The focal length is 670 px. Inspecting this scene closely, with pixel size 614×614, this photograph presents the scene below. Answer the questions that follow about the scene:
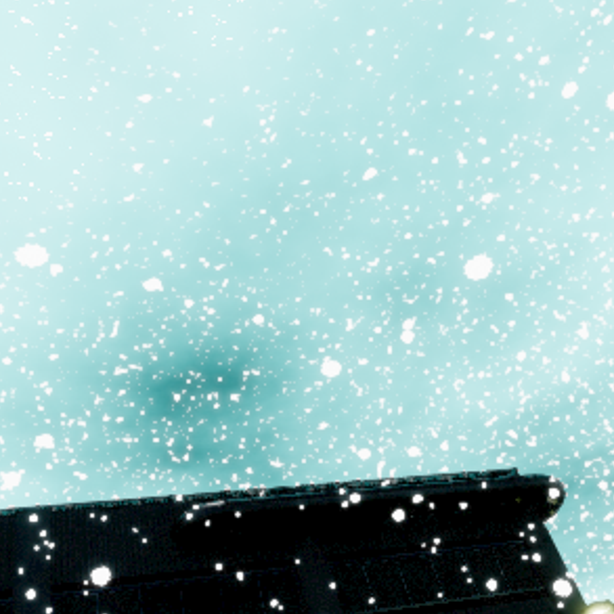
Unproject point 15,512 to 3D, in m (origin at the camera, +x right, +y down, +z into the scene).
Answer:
(-8.55, 6.13, 18.73)

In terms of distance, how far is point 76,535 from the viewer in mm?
18907

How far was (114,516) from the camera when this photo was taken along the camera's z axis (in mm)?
19613

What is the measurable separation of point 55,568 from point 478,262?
61.3ft

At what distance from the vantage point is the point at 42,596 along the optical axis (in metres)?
17.3

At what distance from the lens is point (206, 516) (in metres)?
19.2

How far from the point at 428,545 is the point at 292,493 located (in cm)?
465

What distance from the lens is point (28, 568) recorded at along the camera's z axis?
17681 mm

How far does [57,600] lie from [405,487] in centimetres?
1089

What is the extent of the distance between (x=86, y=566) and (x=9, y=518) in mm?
2709

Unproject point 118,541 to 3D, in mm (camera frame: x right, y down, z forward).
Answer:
(-5599, 7019, 19120)

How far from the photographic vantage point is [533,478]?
23330 millimetres

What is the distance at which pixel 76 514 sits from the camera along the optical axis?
19.3 m

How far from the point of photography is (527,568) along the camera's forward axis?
2249 centimetres

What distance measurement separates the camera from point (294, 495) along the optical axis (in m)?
20.4

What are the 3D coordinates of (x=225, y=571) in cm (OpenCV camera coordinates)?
(-249, 788, 1943)
